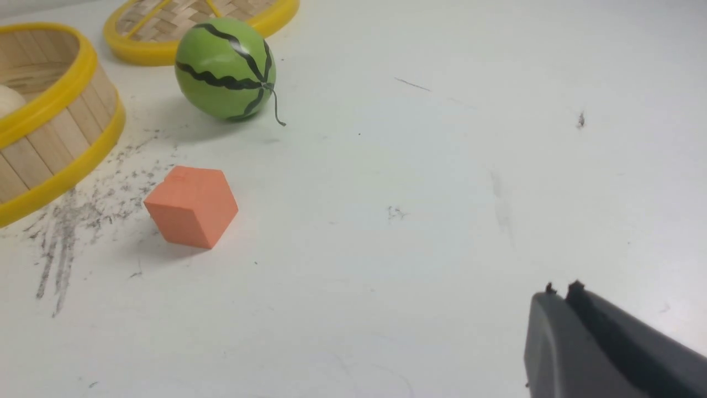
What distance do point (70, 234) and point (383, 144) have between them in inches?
8.91

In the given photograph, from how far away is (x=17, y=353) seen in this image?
27.8cm

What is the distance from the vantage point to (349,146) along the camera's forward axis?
37.2 cm

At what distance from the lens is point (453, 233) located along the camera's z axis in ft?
0.97

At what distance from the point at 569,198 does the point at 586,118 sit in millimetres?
86

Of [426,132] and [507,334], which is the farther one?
[426,132]

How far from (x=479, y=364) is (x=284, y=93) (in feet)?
0.98

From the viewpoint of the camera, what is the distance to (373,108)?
406mm

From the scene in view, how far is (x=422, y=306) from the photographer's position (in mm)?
263

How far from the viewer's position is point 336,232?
0.31m

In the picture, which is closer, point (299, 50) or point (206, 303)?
point (206, 303)

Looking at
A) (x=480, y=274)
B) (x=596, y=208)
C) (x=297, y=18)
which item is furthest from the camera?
(x=297, y=18)

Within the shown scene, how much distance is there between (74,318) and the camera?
291 mm

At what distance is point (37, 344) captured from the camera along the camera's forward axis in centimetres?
28.1

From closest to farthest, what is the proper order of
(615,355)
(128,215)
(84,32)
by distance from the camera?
(615,355)
(128,215)
(84,32)

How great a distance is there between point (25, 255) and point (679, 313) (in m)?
0.39

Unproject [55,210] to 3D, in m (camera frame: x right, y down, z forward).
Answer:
(-0.225, 0.002, 0.367)

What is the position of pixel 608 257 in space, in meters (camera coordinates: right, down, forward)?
(0.130, 0.026, 0.268)

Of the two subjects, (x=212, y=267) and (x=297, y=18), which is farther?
(x=297, y=18)

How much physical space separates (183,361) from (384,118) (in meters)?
0.23

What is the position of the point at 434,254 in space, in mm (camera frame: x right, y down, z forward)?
(40, 26, 286)

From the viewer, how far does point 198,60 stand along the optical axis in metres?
0.37

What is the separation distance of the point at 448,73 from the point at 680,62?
176 mm
